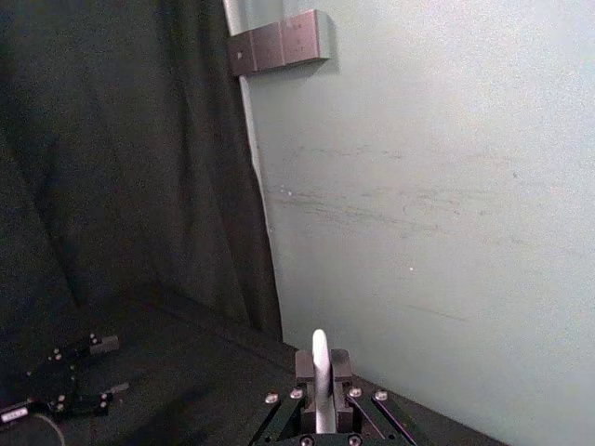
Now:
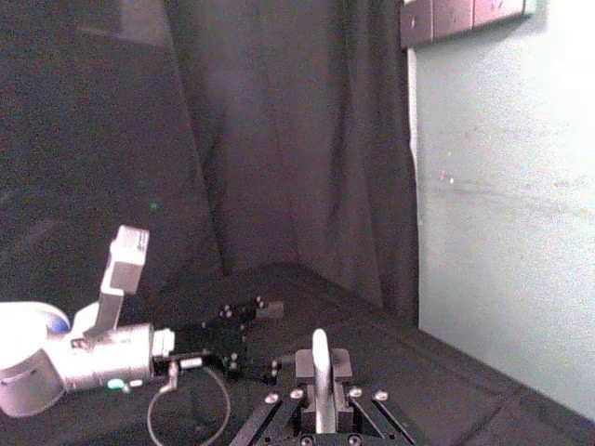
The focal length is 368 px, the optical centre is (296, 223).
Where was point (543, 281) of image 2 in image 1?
[364, 273]
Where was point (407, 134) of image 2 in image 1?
[248, 152]
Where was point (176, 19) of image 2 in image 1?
out of view
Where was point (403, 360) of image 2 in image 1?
[241, 366]
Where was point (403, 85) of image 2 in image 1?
[240, 108]
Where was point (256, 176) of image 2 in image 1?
[100, 202]
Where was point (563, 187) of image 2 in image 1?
[368, 197]
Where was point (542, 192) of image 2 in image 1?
[354, 202]
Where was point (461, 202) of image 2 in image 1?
[299, 211]
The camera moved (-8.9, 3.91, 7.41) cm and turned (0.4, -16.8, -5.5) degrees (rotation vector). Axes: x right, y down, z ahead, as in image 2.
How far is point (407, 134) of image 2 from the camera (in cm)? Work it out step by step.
Match in image 1: (248, 152)
Lens distortion: small
Corrected for the turn = (248, 152) rotated by (-0.4, 16.8, 5.5) degrees = (364, 155)
Shift in x = 364 − 407 = -43 px
Pixels from centre = 364 − 296 = 68 px
Depth = (focal length × move right − pixels from centre × move ahead) ÷ shift = (368 × (-8.9) − 68 × 7.41) ÷ (-43) = (-3275.2 − 503.88) ÷ (-43) = -3779.08 ÷ (-43) = 87.9 cm
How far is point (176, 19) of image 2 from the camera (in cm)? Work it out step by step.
Match in image 1: out of view, so can't triangulate
Depth by eye ≈ 70.0 cm
